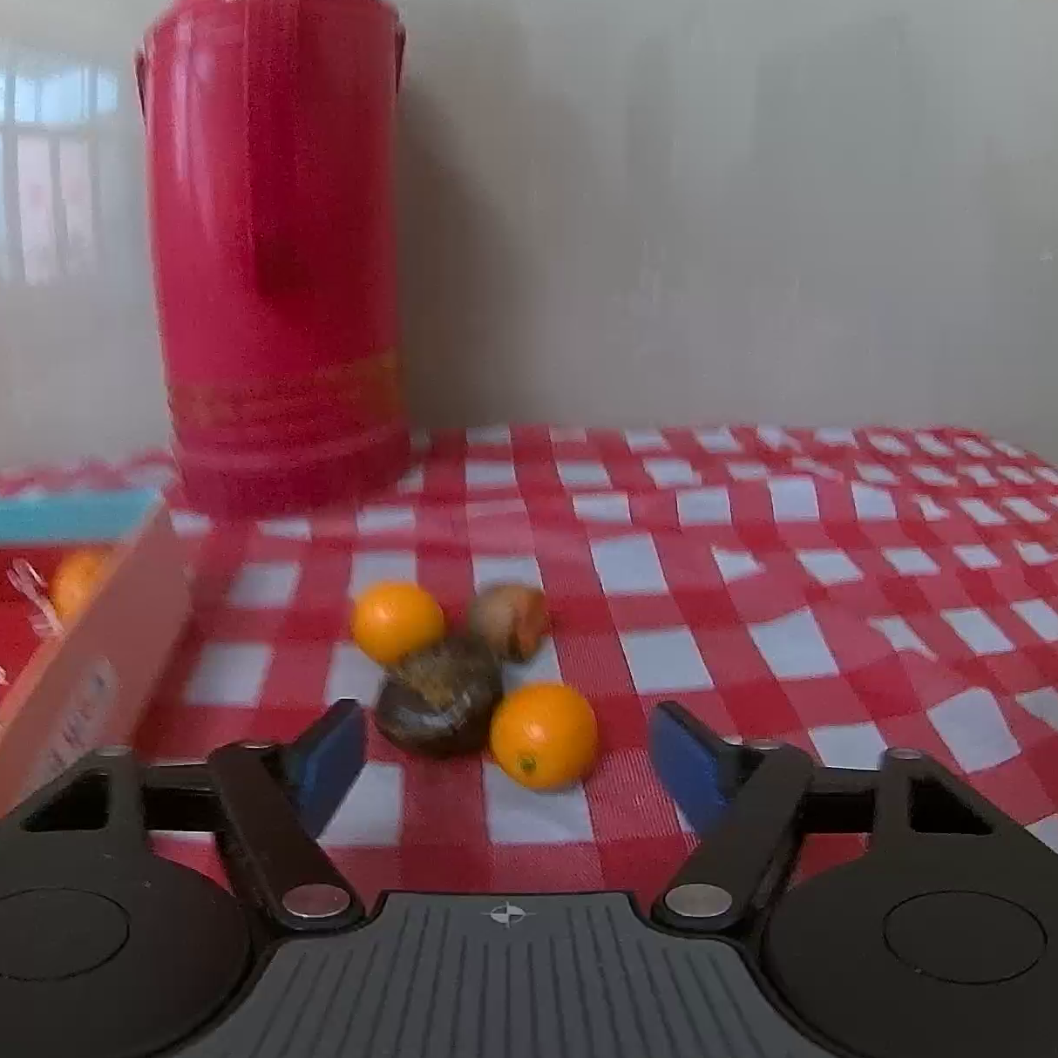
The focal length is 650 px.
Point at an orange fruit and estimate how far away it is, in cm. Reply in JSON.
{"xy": [544, 735], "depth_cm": 17.8}
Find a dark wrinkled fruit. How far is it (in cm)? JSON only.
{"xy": [437, 699], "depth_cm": 19.4}
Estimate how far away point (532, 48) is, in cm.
35.6
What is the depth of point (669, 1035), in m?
0.04
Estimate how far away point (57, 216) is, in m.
0.37
